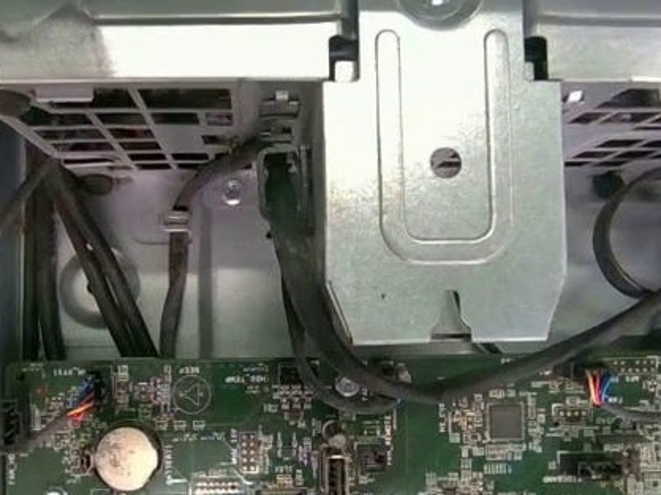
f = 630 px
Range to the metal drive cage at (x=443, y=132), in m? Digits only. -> 0.129
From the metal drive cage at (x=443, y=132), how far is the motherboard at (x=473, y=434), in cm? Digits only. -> 11.7
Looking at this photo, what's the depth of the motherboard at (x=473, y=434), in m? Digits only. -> 0.207
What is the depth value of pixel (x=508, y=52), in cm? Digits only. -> 13.2
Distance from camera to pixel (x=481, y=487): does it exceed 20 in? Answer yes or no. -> No.
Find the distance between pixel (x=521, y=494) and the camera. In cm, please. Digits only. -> 20.7
